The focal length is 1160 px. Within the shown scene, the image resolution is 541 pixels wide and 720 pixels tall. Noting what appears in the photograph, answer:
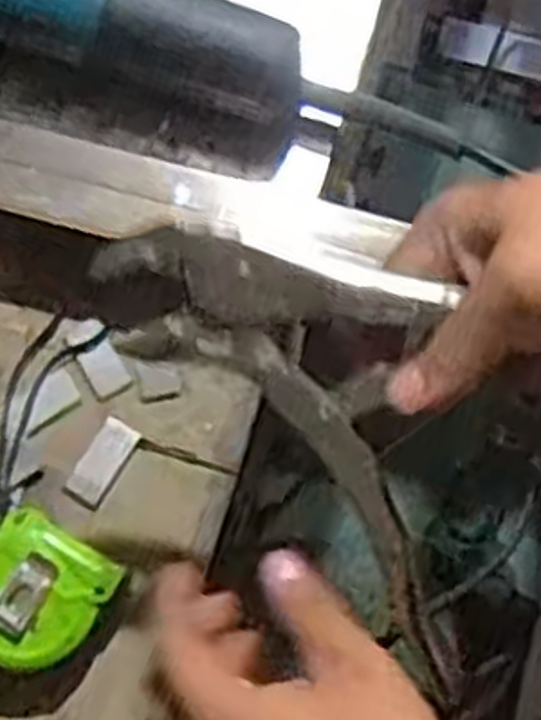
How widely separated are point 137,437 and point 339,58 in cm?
24.3

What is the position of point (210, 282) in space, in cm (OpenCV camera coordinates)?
(-2.4, -3.1, 45.8)

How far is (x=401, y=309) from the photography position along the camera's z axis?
1.436 ft

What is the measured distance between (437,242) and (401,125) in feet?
0.578

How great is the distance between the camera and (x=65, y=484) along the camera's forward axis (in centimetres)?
58.5

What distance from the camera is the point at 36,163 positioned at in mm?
574

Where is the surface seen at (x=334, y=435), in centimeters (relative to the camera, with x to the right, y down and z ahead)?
(2.5, 2.9, 45.9)

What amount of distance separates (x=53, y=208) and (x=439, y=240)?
0.698 feet

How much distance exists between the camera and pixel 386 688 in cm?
45.2

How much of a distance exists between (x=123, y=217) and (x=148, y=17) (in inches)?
4.11

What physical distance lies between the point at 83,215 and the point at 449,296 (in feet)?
0.682

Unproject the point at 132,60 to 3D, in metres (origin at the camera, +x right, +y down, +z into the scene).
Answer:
(-0.070, -0.152, 0.580)

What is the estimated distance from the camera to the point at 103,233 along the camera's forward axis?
22.06 inches

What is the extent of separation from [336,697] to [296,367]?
122 millimetres

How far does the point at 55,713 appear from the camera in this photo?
0.566 metres

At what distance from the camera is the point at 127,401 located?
59.5 cm

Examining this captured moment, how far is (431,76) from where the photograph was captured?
1.426 m

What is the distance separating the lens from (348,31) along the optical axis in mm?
656
